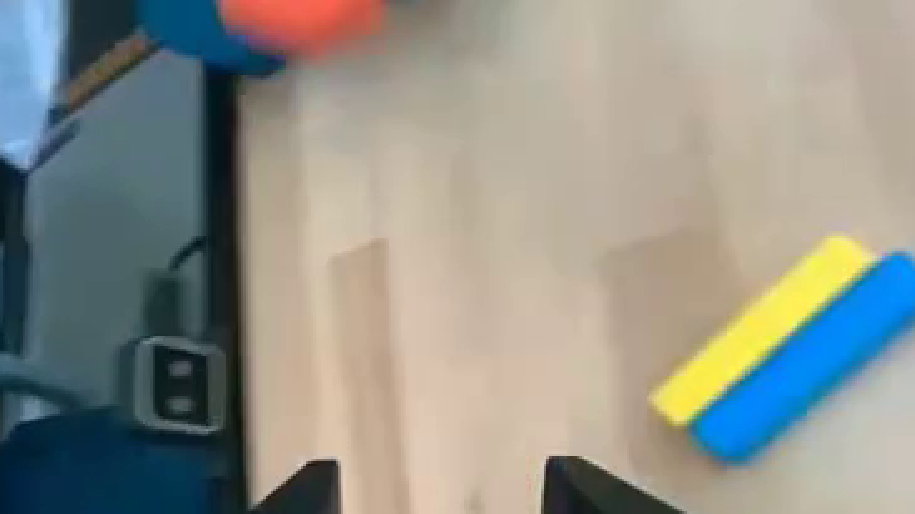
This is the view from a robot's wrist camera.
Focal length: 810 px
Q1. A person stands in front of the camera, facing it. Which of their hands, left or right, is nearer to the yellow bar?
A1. left

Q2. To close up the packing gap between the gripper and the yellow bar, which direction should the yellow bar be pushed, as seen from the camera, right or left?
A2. left

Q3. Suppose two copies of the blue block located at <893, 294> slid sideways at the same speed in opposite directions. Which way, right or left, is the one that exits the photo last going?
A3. left

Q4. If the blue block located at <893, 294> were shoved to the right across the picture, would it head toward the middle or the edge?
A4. the edge

